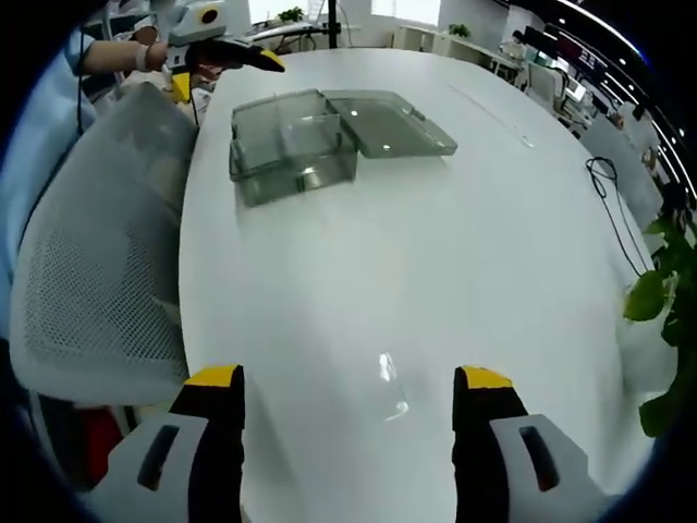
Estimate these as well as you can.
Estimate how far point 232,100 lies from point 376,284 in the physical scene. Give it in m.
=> About 0.467 metres.
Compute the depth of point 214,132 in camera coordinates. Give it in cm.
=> About 27.6 centimetres.
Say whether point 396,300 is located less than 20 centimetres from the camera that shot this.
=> Yes.
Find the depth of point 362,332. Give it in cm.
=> About 15.6 centimetres.
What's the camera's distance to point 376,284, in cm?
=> About 17.2 centimetres.
